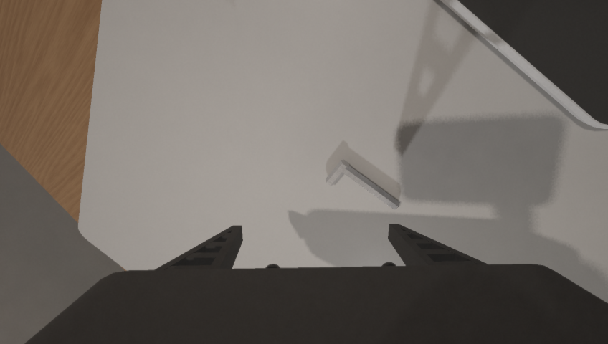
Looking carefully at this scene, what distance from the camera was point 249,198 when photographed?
0.573 feet

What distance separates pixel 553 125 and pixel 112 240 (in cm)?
38.2

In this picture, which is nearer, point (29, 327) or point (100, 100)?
point (100, 100)

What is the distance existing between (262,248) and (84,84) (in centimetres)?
17.9

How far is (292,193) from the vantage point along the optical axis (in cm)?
16.0

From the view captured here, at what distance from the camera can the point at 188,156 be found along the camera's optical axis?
0.175m

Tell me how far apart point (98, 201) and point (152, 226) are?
0.067 metres

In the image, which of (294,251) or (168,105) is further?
(294,251)

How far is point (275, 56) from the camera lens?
0.122 meters

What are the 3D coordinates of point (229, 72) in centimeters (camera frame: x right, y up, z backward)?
(-4.2, 5.6, -13.4)

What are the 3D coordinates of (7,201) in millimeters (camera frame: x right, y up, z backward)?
(-450, -44, -366)

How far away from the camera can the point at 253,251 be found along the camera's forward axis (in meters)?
0.202

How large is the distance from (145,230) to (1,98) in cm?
17.1

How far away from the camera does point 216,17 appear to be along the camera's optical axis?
12.3cm

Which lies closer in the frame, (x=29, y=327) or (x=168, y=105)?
(x=168, y=105)

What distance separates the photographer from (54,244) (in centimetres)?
39.0

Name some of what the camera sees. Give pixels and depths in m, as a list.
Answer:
- hex key (361, 181): 0.133 m

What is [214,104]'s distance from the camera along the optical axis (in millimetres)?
147
